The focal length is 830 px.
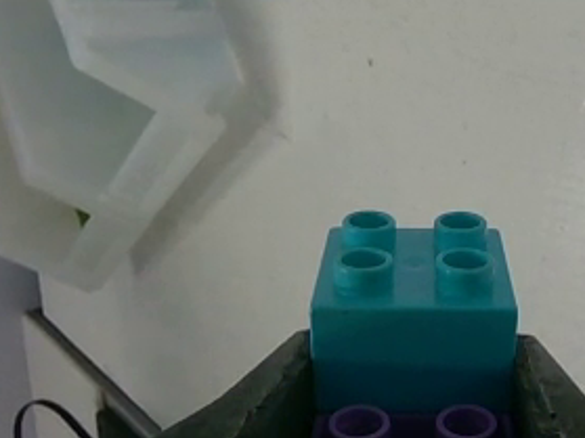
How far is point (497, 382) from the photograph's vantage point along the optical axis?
123 mm

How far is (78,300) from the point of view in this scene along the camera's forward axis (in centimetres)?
70.8

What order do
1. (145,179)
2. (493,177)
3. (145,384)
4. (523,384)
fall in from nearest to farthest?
(523,384)
(493,177)
(145,179)
(145,384)

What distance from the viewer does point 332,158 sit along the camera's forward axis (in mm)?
358

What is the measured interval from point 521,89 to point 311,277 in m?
0.163

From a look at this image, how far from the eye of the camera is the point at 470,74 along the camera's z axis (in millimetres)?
277

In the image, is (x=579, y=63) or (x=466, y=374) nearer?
(x=466, y=374)

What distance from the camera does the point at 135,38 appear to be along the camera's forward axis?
15.03 inches

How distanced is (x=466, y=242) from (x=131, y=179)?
1.067ft

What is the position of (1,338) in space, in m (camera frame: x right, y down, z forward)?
(-0.274, 0.116, 0.846)

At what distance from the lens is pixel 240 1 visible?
15.77 inches

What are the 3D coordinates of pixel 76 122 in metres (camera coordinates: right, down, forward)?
(-0.114, -0.052, 0.475)

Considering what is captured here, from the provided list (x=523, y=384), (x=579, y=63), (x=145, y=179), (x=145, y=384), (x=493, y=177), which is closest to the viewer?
(x=523, y=384)

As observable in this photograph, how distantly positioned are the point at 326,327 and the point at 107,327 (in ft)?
1.826

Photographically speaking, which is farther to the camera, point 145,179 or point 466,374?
point 145,179

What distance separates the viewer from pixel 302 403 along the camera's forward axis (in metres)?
0.123

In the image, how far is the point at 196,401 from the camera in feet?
1.773

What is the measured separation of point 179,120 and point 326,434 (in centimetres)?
28.4

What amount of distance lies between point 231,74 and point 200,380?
213 mm

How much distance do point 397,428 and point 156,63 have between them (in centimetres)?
28.5

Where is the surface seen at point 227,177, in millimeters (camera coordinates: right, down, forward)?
(-32, -21, 444)

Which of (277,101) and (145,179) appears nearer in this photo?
(277,101)

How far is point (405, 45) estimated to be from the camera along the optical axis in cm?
30.4
